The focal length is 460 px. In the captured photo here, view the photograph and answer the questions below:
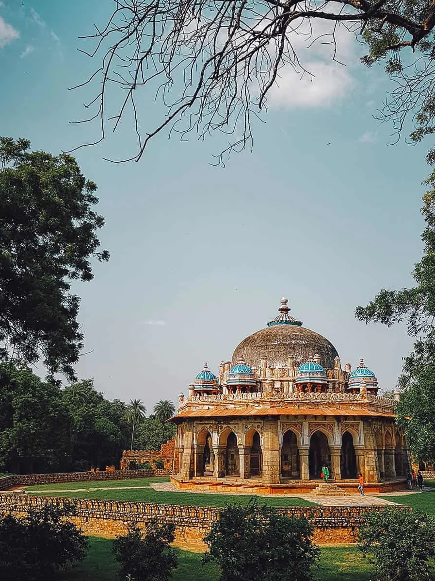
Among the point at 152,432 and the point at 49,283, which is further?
the point at 152,432

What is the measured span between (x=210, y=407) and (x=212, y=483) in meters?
4.50

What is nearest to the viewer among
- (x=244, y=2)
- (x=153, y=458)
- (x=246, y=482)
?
(x=244, y=2)

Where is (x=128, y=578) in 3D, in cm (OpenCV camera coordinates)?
(-134, 432, 676)

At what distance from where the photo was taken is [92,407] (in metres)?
43.6

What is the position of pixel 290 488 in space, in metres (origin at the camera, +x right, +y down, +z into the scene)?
(3.62, 9.78, 22.37)

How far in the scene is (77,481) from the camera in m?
31.2

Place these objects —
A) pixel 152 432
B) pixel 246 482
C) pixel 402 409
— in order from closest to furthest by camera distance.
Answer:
pixel 402 409, pixel 246 482, pixel 152 432

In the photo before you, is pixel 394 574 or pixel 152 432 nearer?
pixel 394 574

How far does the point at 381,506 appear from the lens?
13.5 meters

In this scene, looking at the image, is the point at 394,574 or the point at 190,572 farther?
the point at 190,572

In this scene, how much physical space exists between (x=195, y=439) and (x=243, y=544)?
20.0 metres

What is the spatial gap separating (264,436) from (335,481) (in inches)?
171

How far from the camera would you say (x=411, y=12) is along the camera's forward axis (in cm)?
578

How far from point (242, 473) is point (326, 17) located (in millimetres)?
24578

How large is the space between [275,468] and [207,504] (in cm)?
583

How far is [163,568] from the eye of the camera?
27.1ft

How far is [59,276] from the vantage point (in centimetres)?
968

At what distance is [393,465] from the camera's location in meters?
27.5

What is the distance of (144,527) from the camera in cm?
1370

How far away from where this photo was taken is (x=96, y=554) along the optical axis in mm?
11543

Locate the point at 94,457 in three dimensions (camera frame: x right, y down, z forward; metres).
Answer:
(-11.75, 16.01, 43.92)

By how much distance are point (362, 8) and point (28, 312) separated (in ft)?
23.0
